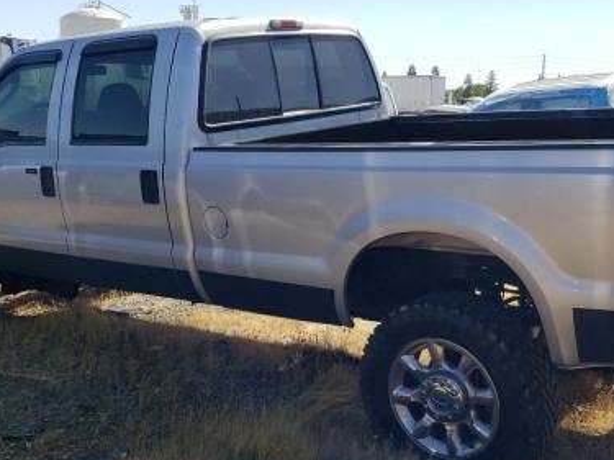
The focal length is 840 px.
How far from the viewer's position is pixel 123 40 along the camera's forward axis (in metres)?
4.93

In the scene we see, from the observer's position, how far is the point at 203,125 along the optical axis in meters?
4.56

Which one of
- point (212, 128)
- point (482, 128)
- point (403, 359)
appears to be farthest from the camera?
point (482, 128)

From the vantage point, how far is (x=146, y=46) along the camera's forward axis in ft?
15.8

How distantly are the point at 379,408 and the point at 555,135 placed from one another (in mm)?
2226

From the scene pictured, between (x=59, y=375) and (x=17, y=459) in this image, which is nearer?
(x=17, y=459)

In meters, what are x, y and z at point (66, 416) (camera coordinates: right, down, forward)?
(-1.31, 1.02, 4.67)

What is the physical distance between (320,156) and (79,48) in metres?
2.05

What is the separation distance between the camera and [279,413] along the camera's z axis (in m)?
4.50

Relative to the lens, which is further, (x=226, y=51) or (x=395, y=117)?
(x=395, y=117)

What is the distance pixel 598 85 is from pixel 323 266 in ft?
23.8

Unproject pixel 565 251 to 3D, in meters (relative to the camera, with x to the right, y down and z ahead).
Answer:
(1.00, 0.08, 3.21)

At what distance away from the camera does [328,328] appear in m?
6.19

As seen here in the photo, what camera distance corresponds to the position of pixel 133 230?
4800 mm

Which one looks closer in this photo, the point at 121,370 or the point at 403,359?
the point at 403,359

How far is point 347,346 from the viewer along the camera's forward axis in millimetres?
5724

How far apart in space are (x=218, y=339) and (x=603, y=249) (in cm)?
344

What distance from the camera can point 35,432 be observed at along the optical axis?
14.7 feet

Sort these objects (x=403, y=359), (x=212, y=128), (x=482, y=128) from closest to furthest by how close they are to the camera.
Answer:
(x=403, y=359), (x=212, y=128), (x=482, y=128)

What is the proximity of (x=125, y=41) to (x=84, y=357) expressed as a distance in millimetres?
2057

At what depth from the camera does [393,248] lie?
3962 mm

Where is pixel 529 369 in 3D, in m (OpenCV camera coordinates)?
(0.95, 0.60, 3.54)

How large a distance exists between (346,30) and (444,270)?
247 cm
